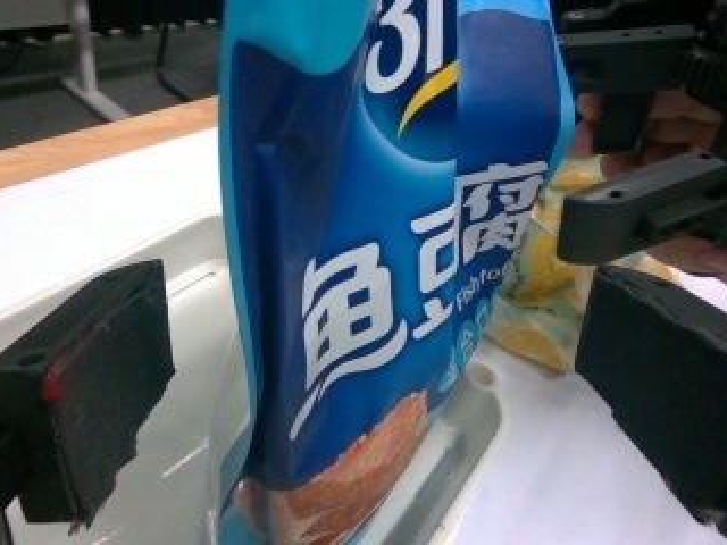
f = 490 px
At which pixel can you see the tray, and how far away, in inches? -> (178, 455), 8.7 inches
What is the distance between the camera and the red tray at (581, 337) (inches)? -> can't see any red tray
